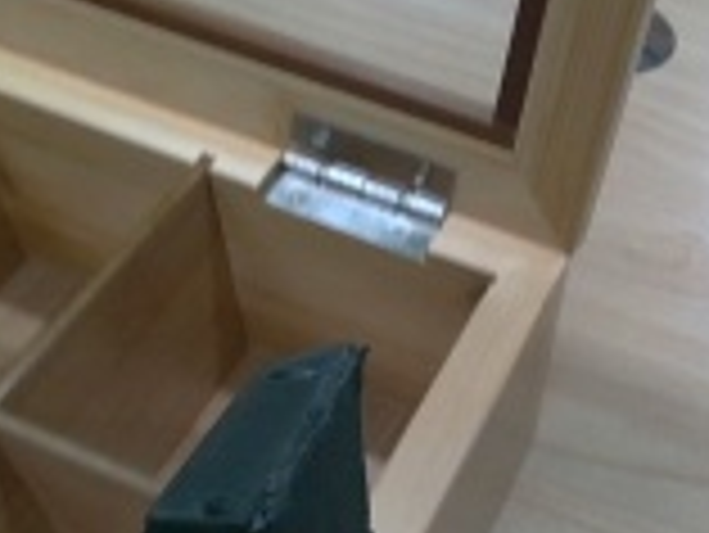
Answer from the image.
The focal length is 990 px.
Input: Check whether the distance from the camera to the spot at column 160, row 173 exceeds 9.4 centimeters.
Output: Yep.
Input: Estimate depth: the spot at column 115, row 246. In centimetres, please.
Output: 26.4 centimeters.
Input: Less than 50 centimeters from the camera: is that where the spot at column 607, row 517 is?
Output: Yep.
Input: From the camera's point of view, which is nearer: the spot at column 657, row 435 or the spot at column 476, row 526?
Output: The spot at column 476, row 526.
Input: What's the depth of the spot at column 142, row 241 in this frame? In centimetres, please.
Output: 20.7 centimeters.
